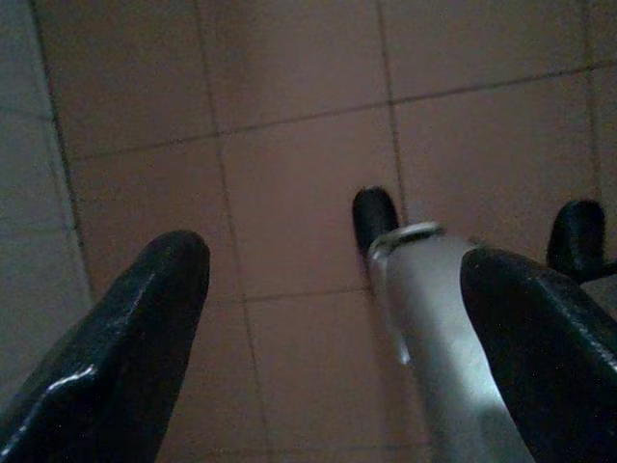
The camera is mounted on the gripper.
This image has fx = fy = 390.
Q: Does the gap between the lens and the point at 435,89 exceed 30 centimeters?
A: yes
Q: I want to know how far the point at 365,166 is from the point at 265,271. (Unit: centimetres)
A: They're about 24.6 centimeters apart.
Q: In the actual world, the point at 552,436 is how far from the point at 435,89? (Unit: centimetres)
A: Roughly 61.5 centimeters.
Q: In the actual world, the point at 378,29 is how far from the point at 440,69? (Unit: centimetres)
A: 11.4 centimeters or so.
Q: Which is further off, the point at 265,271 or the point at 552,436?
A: It's the point at 265,271.
